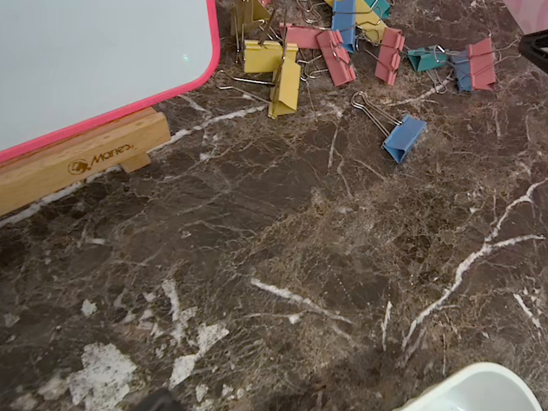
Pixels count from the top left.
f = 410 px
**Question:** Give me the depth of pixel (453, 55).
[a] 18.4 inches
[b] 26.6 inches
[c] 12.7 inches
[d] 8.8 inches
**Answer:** [a] 18.4 inches

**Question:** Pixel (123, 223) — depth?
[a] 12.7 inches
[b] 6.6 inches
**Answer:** [a] 12.7 inches

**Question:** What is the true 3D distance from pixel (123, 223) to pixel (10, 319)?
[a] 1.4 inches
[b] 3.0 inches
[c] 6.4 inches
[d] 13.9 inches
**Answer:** [b] 3.0 inches

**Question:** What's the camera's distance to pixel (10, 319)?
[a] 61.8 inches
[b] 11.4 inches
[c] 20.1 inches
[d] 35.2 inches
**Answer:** [b] 11.4 inches

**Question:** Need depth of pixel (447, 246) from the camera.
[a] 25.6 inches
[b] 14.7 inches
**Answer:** [b] 14.7 inches

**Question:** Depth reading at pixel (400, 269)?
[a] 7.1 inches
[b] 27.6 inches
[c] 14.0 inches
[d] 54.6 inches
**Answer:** [c] 14.0 inches

